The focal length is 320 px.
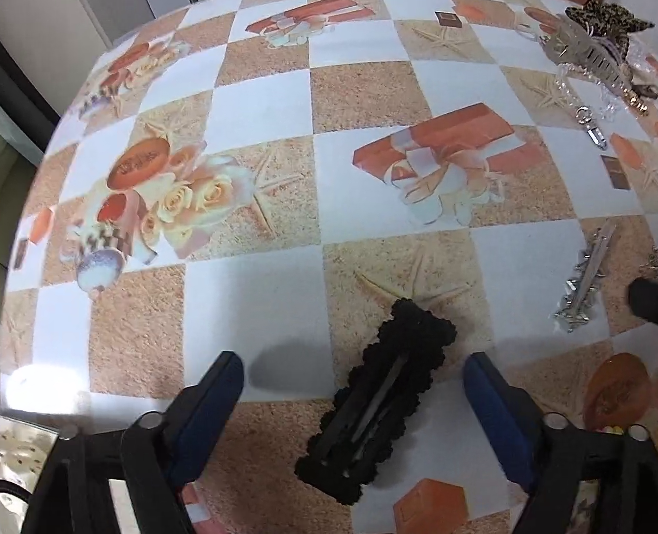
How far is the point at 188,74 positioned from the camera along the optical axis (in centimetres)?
19.5

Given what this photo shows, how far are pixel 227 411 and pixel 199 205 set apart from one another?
10.2 centimetres

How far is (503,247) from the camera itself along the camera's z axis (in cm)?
12.8

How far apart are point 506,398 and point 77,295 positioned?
0.694 ft

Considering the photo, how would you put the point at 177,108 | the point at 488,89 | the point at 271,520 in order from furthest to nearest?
the point at 177,108
the point at 488,89
the point at 271,520

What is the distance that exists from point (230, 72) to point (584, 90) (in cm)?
26.7

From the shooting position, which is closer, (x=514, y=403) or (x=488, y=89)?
(x=514, y=403)

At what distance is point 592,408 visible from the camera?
0.318ft

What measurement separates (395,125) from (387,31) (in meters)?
0.106

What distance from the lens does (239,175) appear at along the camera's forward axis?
15.5cm

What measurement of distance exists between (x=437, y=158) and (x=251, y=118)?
0.350 feet

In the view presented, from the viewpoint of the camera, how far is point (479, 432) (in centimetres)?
10.4

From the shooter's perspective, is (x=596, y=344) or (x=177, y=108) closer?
(x=596, y=344)

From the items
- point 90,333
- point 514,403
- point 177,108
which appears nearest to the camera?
point 514,403

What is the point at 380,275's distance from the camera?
130 millimetres

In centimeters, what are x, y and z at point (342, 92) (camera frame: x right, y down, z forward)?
(0.6, -10.3, 16.8)

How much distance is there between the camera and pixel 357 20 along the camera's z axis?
196mm

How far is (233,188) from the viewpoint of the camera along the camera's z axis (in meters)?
0.153

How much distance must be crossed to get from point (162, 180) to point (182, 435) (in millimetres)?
144

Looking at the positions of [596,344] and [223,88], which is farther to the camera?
[223,88]

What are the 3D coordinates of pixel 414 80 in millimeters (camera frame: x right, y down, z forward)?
(51, -115, 167)

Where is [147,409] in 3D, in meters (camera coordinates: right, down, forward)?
(-0.086, 0.065, 0.121)

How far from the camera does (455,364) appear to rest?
11.4 centimetres
